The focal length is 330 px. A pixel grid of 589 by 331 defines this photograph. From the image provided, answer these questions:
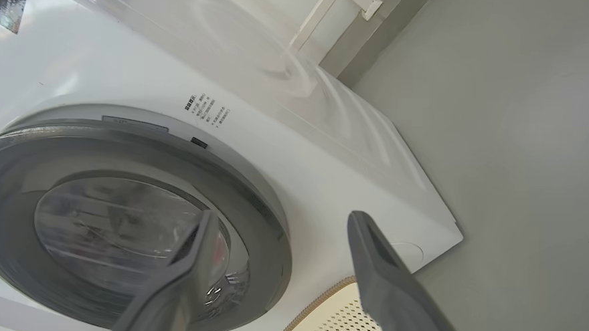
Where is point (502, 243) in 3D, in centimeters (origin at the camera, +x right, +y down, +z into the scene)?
(31.3, 11.7, 51.2)

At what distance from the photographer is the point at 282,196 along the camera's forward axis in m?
0.458

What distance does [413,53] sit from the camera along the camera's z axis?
0.916 m

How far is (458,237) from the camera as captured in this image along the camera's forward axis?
1.765 ft

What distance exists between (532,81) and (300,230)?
0.480 m

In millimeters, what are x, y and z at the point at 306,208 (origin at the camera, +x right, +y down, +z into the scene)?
(15, 62, 474)

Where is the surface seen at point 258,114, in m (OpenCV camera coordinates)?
(-0.043, -0.061, 0.380)

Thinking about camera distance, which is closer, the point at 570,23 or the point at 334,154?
the point at 334,154

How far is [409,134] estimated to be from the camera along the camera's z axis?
791mm

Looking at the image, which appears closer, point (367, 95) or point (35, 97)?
point (35, 97)

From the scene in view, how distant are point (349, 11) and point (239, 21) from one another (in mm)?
630

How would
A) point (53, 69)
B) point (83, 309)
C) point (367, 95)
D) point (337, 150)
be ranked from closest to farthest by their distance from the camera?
point (53, 69), point (337, 150), point (83, 309), point (367, 95)

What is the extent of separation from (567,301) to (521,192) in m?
0.167

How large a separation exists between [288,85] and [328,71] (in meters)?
0.656

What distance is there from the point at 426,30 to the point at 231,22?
60.8cm

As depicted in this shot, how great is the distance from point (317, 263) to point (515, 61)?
1.736 feet

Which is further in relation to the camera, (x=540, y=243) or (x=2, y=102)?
(x=540, y=243)

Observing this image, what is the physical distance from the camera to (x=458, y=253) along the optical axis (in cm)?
56.1

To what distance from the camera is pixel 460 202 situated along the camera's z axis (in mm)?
598

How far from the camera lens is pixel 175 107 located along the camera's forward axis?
368mm

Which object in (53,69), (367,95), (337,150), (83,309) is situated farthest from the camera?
(367,95)

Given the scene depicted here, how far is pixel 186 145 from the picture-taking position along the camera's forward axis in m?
0.356

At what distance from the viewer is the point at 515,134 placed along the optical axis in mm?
572
